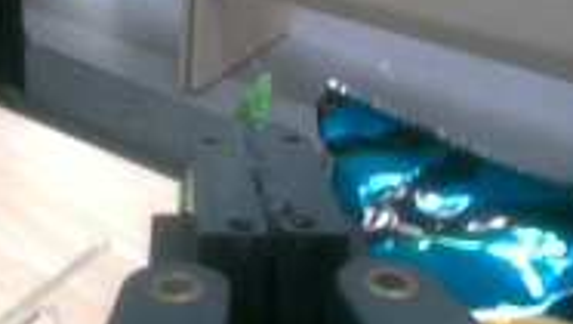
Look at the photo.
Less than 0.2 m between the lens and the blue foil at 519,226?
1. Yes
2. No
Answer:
1
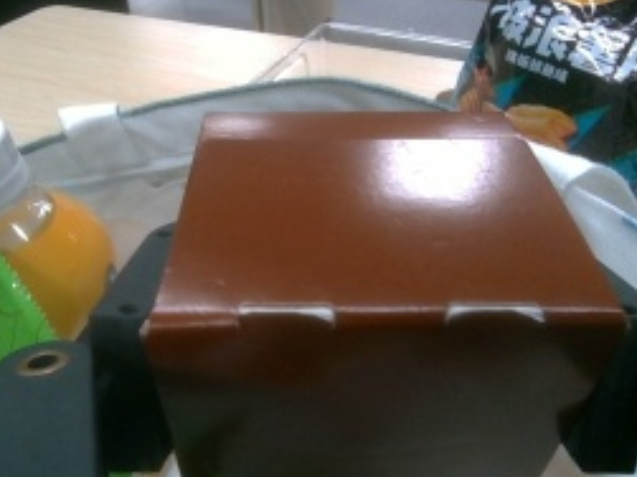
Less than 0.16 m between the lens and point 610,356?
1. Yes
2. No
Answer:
1
